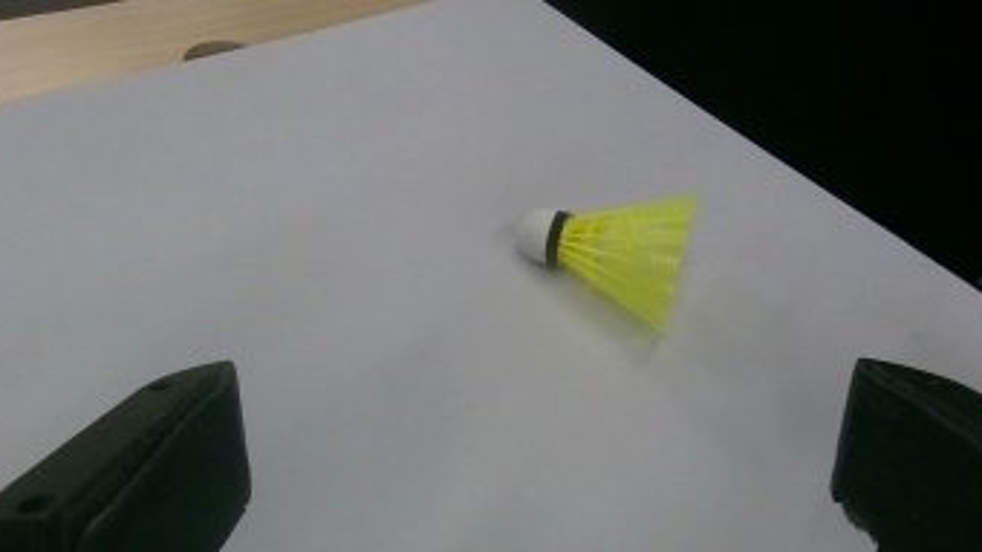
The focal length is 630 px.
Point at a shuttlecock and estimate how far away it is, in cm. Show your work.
Location: (616, 247)
Edge pixels: (517, 231), (680, 269)
Apparent size = sqrt((680 - 517)^2 + (269 - 231)^2) = 167 px
Actual size ≈ 7.9 cm
Distance = focal length * actual size / apparent size = 630 * 7.9 / 167 = 29.8 cm
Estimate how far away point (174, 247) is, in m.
0.267
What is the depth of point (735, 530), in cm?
25.3
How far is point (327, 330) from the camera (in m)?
0.262
